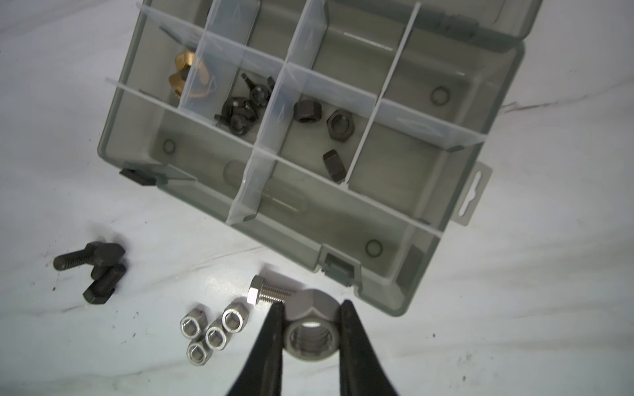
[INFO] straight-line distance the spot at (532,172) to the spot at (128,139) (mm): 376
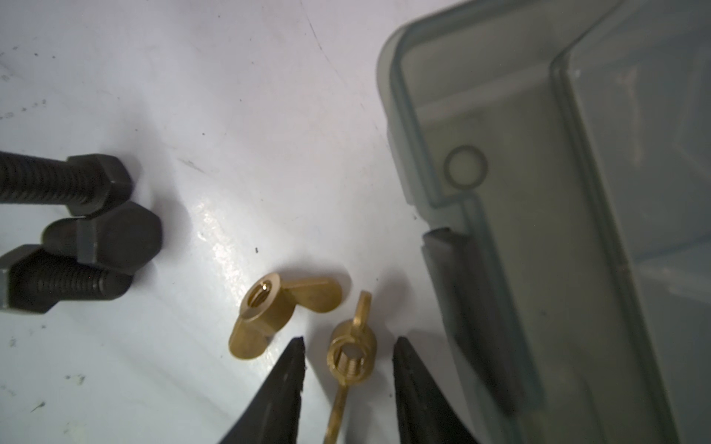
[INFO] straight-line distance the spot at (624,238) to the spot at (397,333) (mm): 84
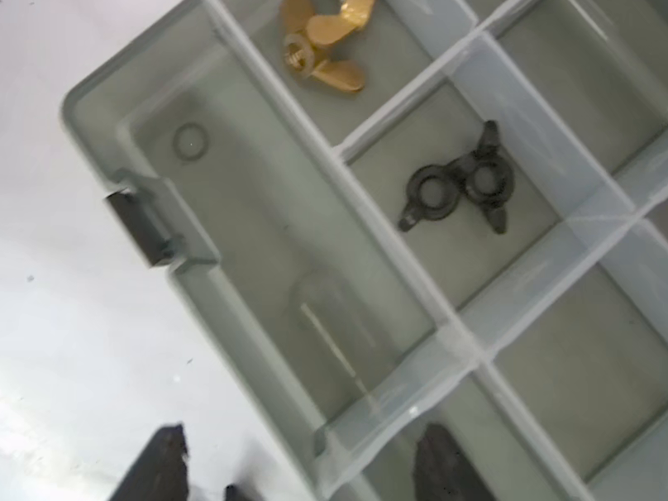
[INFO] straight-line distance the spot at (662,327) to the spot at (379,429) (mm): 115
